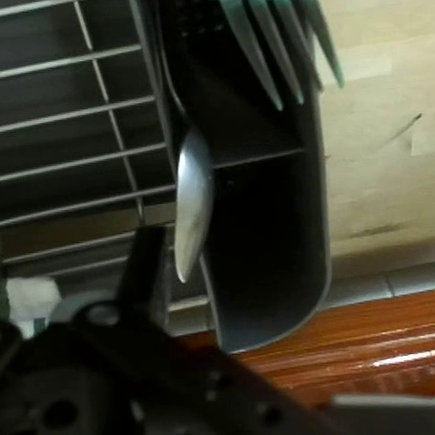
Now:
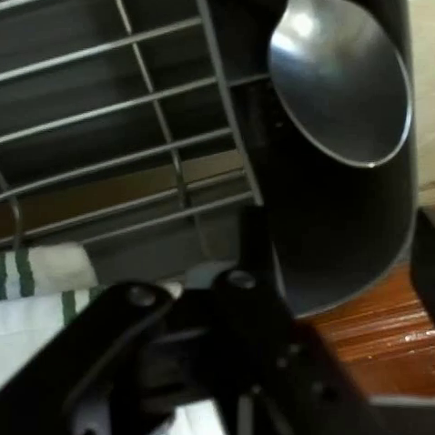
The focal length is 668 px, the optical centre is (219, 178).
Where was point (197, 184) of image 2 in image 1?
[158, 227]
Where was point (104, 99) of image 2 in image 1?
[81, 152]
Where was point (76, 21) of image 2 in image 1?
[62, 86]
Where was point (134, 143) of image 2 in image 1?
[104, 190]
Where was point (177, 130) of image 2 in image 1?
[141, 181]
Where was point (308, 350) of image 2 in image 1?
on the gripper
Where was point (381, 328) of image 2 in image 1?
[304, 363]
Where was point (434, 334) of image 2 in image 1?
[346, 370]
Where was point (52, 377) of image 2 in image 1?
on the gripper
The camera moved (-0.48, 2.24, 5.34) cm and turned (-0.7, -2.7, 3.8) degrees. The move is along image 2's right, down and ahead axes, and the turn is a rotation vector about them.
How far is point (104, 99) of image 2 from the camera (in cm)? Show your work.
In image 1: (81, 152)
Lens distortion: small
With the camera's turn undone = (81, 152) rotated by (0.7, 2.7, -3.8) degrees = (112, 152)
Disparity in y = 152 - 99 = 53 px
Pixels from centre = 152 - 178 = -26 px
Depth = (focal length * move down - pixels from centre * move ahead) / disparity = (668 * 2.24 - (-26) * 5.34) / 53 = (1496.32 - (-138.84)) / 53 = 1635.16 / 53 = 30.9 cm
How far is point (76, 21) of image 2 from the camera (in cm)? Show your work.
In image 1: (62, 86)
Lens distortion: small
With the camera's turn undone = (62, 86) rotated by (0.7, 2.7, -3.8) degrees = (89, 88)
Disparity in y = 88 - 21 = 67 px
Pixels from centre = 88 - 178 = -90 px
Depth = (focal length * move down - pixels from centre * move ahead) / disparity = (668 * 2.24 - (-90) * 5.34) / 67 = (1496.32 - (-480.6)) / 67 = 1976.92 / 67 = 29.5 cm
